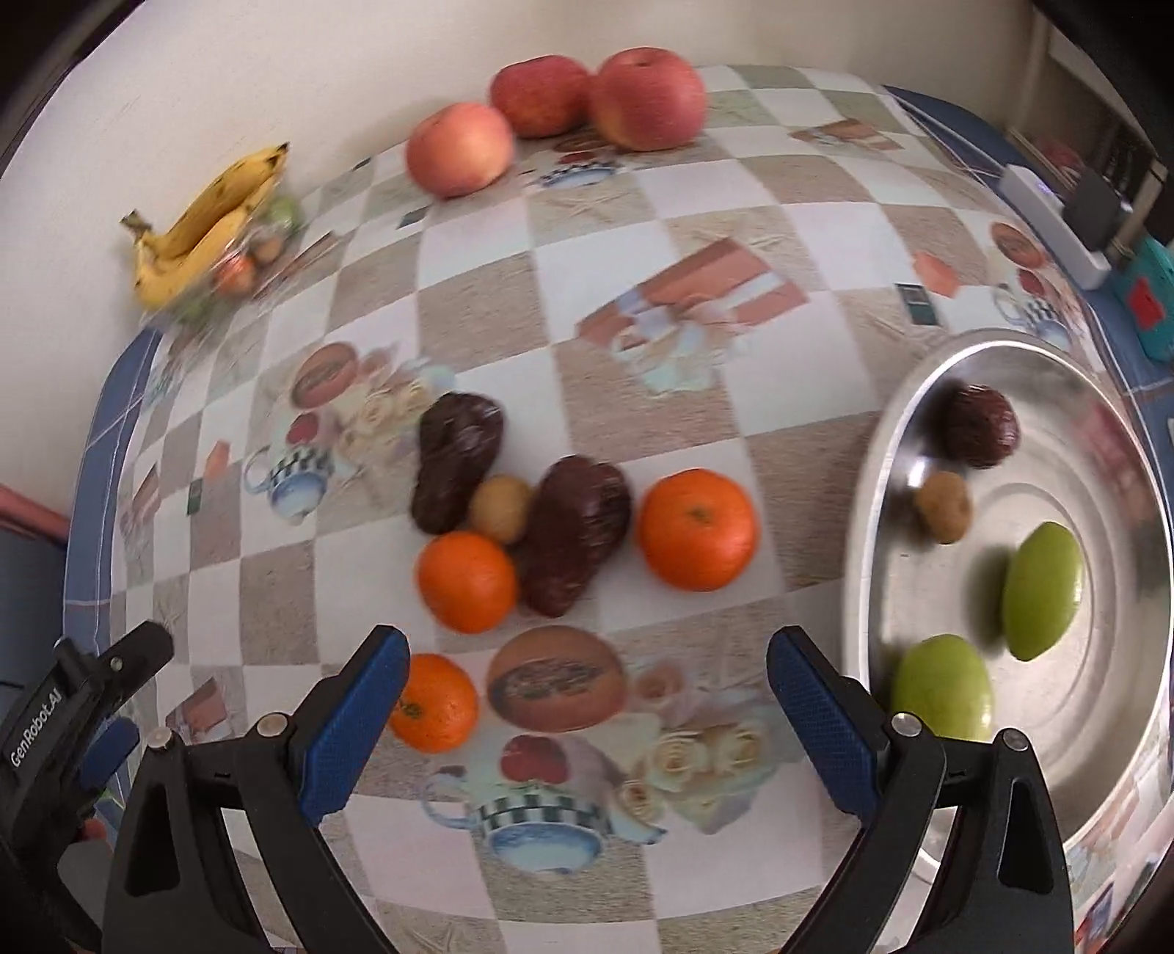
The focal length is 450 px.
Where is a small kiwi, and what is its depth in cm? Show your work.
Pixel: (501, 508)
Opposite edges: (487, 536), (514, 476)
Span in the image = √((514 − 487)² + (536 − 476)²) = 66 px
True span ≈ 2.3 cm
Depth = focal length × true span / span in the image = 450 × 2.3 / 66 = 15.7 cm
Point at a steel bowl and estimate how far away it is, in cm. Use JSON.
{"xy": [896, 412], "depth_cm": 12.3}
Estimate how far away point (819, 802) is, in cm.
12.1
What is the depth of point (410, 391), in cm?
19.9
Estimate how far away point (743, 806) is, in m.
0.127
